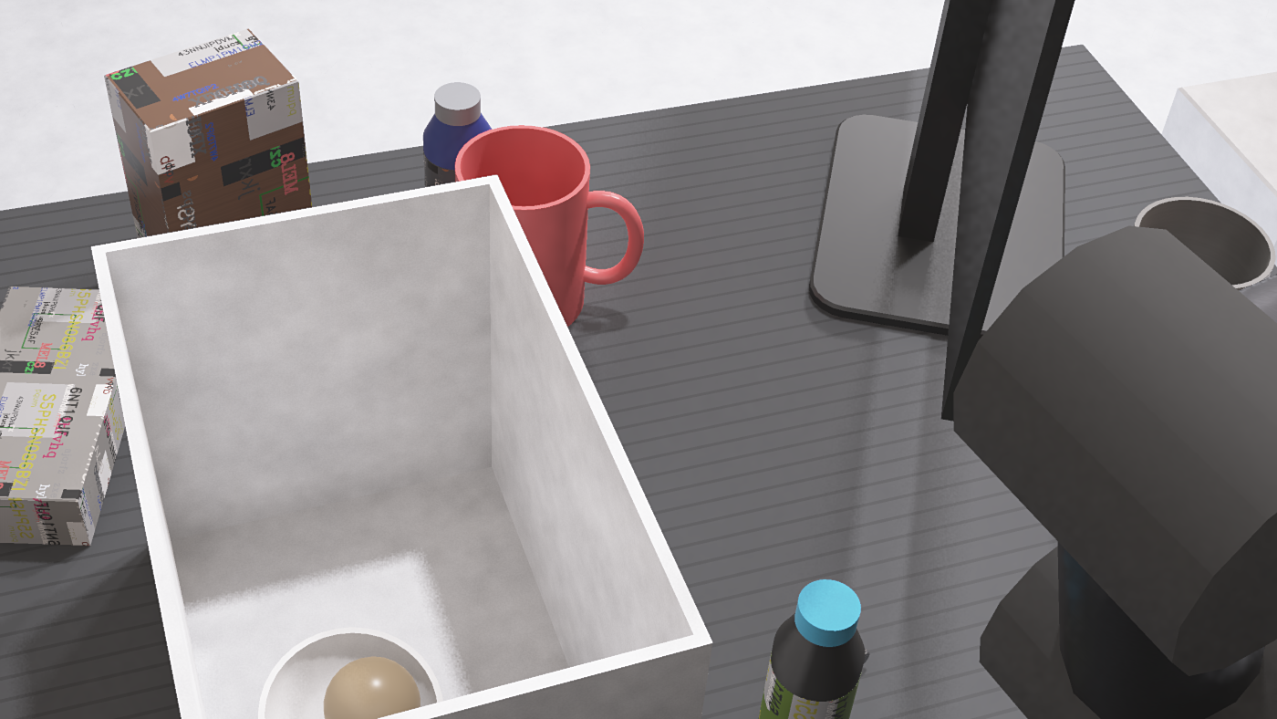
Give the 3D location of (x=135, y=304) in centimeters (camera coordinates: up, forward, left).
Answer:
(2.7, 81.5, 24.7)

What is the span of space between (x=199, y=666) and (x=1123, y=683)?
48.9 cm

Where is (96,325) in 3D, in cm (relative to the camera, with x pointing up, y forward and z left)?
(2.1, 100.5, 32.8)

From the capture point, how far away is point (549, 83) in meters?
2.811

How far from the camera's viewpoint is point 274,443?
91.6cm

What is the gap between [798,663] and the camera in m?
0.800

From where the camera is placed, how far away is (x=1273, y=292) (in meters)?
0.582

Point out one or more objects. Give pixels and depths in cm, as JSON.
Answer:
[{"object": "ball", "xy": [370, 690], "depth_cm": 78.3}, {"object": "box", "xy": [56, 415], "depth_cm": 95.2}]

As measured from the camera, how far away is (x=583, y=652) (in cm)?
85.3

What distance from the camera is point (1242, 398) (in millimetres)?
503

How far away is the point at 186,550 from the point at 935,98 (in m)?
0.540

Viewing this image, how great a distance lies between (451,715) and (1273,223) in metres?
1.861

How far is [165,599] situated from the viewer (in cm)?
64.9

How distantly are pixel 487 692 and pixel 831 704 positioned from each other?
24.3cm

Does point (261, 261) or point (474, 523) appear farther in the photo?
point (474, 523)

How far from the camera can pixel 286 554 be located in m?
0.938

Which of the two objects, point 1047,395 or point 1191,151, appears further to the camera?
point 1191,151
